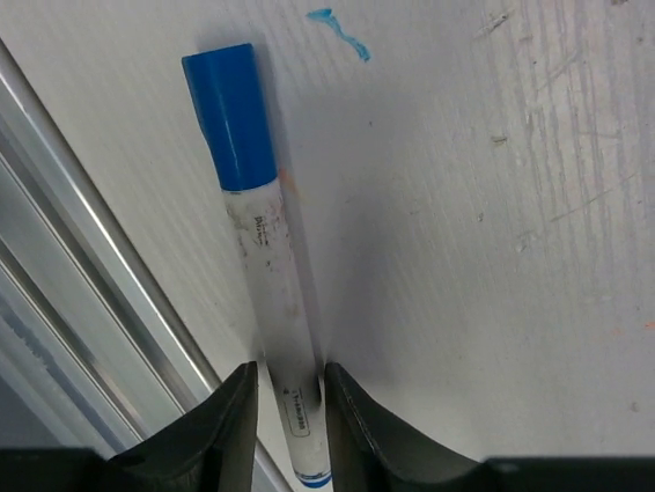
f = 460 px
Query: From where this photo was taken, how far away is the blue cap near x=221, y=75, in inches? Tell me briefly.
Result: The camera sees the blue cap near x=221, y=75 at a depth of 3.8 in.
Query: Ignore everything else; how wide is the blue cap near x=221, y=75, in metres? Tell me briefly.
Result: The width across the blue cap near x=221, y=75 works out to 0.015 m.
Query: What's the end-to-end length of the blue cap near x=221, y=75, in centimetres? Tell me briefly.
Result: Judging from the image, the blue cap near x=221, y=75 is about 3.0 cm long.
